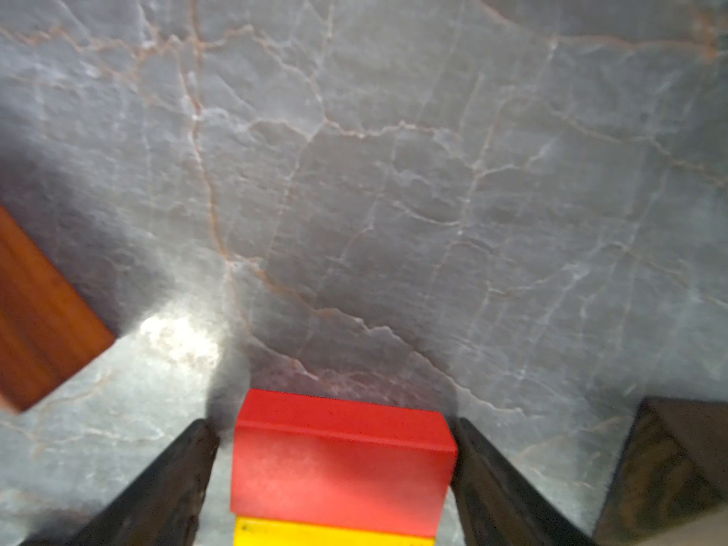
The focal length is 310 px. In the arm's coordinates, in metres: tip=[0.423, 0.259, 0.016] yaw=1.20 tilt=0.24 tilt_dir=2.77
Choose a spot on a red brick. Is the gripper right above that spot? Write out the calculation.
Red brick: pixel (341, 462)
Spot straight below the gripper: (326, 442)
Offset right in the picture ≈ 0.004 m
Offset up in the picture ≈ 0.005 m (measured parallel to the ground, though from here the point appears below the landing spot)
Picture right, in the arm's axes = (cos(yaw), sin(yaw)) = (cos(1.20), sin(1.20)) = (0.362, 0.932)
Picture up, in the arm's axes = (-sin(yaw), cos(yaw)) = (-0.932, 0.362)
Move = offset right × picture right + offset up × picture up = 0.004 × (0.362, 0.932) + 0.005 × (-0.932, 0.362) = (-0.003, 0.006) m
New position = tip + move = (0.423, 0.259) + (-0.003, 0.006) = (0.420, 0.265) m
Distance to move = √((-0.003)² + 0.006²) = 0.007 m
Lined up (within 0.02 m)? 0.007 < 0.02, so yes
